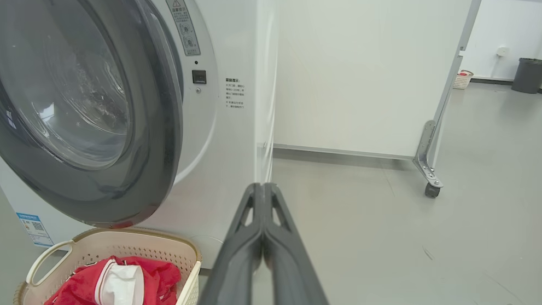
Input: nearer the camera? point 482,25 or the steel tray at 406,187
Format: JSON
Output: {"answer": null}
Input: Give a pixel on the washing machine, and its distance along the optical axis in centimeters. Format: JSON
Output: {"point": [230, 134], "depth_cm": 45.1}
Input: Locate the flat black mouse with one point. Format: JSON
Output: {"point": null}
